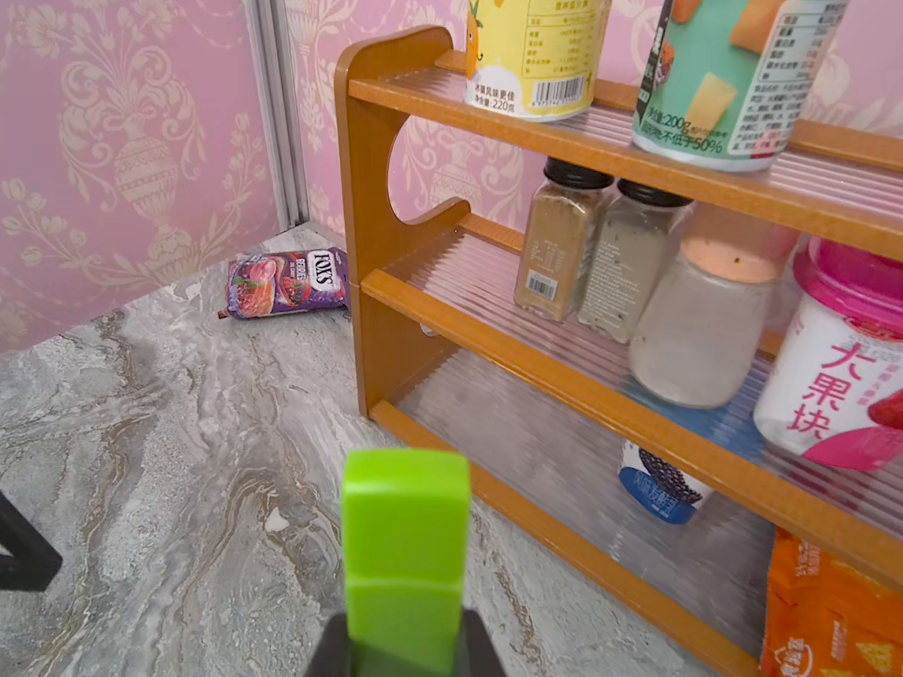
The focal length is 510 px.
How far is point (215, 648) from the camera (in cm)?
35.6
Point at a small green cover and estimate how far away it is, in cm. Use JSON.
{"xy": [405, 490], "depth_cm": 7.1}
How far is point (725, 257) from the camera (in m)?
0.26
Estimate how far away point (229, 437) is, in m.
0.49
